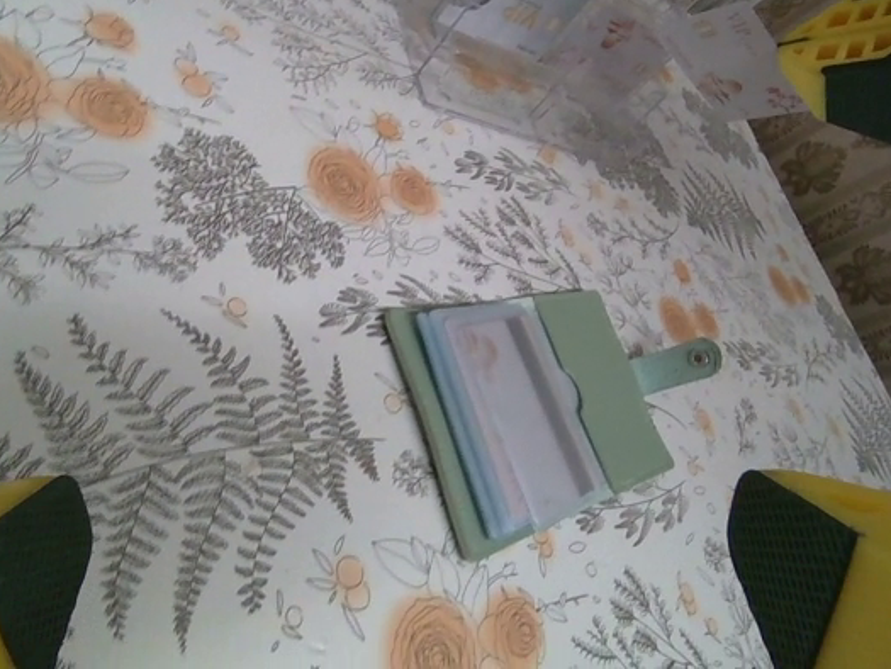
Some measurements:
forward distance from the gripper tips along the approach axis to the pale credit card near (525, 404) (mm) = 169
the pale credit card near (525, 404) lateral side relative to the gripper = right
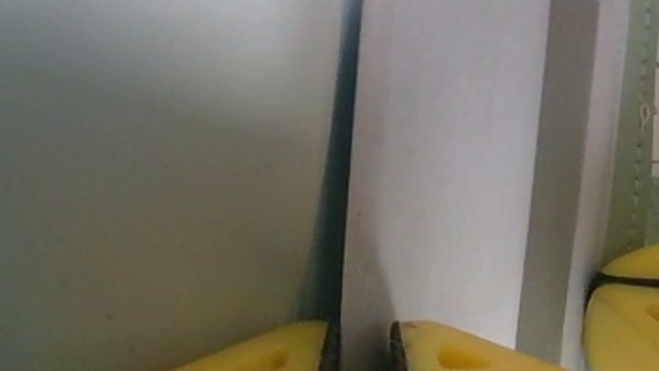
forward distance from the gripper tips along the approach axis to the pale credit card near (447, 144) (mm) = 19
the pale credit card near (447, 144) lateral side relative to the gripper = right
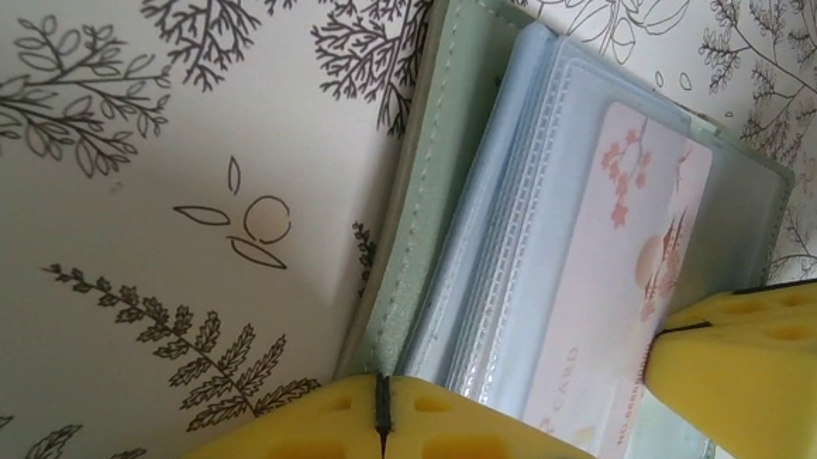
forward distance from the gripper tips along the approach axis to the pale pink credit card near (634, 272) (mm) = 36
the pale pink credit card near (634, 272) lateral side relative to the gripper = right
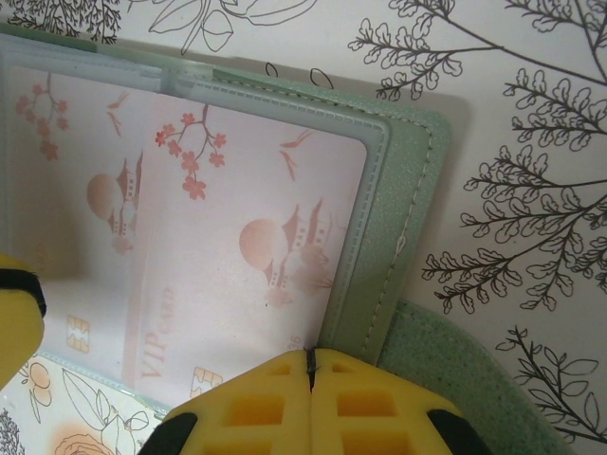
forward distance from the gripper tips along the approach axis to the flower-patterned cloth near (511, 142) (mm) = 6
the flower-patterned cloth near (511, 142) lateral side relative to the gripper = right
